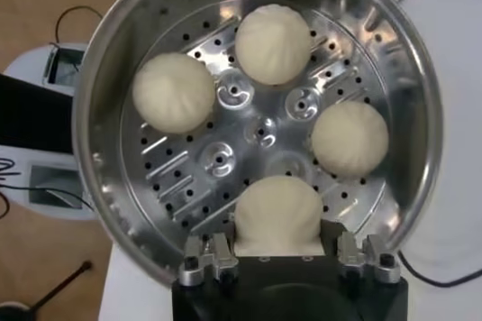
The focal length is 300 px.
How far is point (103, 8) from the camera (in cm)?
120.6
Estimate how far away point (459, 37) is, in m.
0.478
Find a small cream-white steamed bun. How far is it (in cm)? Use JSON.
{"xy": [174, 84], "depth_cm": 26.5}
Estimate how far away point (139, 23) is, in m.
0.263
